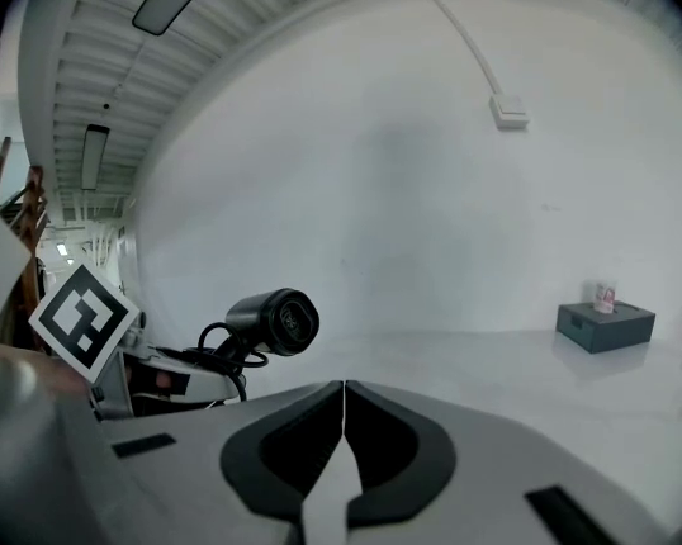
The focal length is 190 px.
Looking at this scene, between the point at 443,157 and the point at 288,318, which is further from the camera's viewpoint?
the point at 443,157

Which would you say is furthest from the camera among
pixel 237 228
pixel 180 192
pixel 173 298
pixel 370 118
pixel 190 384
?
pixel 173 298

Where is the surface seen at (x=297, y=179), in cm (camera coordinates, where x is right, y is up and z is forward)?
(-14.6, 31.3, 60.2)

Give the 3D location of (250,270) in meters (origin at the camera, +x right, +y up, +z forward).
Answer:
(-0.364, 0.010, 0.728)

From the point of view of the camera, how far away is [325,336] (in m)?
0.616

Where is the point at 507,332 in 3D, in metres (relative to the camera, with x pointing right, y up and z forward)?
(0.435, -0.152, 0.390)

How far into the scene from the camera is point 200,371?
133 mm

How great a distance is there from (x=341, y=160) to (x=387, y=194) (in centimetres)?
18.1

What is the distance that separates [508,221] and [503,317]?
9.70 inches

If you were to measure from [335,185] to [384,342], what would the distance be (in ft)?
1.591

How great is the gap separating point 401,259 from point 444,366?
285 millimetres

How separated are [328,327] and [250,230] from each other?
48.2 cm

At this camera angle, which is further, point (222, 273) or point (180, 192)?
point (180, 192)

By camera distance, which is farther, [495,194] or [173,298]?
[173,298]

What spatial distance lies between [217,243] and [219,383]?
0.844 meters

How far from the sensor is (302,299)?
19.3 cm

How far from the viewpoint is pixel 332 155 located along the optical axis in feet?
1.788

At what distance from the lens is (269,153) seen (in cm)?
64.0

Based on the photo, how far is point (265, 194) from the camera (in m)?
0.662

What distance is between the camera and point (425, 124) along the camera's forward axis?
0.430 m

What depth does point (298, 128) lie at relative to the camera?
1.912 feet

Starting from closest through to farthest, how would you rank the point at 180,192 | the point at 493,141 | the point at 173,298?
the point at 493,141
the point at 180,192
the point at 173,298

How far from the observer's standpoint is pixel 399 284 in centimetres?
50.6
